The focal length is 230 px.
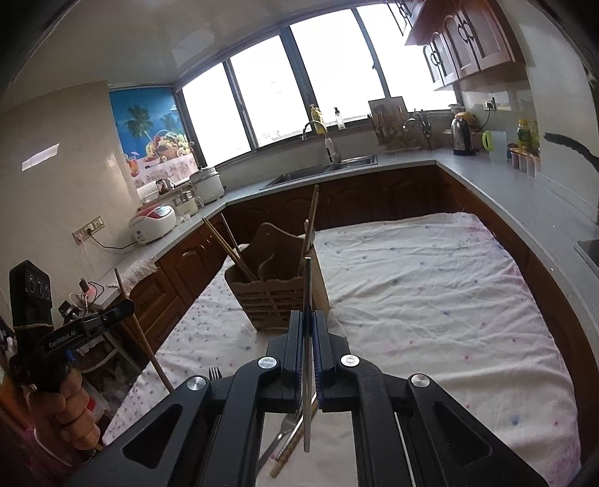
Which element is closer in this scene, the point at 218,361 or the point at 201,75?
the point at 218,361

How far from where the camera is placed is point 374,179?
1243mm

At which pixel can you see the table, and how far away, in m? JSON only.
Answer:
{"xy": [431, 285], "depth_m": 0.391}

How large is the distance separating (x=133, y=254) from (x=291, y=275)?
1.40 meters

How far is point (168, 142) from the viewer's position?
179.8 cm

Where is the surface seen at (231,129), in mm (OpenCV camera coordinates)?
(-735, -1282, 2000)

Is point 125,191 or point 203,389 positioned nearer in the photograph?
point 203,389

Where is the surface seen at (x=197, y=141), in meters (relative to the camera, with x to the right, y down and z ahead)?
(-1.171, -1.259, 2.111)

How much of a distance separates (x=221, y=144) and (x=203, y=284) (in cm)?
157.4

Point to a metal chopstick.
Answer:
(307, 289)

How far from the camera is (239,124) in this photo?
1951 mm

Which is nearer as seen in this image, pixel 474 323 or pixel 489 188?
pixel 474 323

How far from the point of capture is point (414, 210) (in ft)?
4.13

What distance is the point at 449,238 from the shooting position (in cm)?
48.9

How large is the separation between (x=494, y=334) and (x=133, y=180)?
2098mm

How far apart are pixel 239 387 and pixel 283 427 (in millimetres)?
261

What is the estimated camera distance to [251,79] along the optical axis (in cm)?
167.9

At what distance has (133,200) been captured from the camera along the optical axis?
1.36 meters

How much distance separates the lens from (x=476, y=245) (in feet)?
1.41
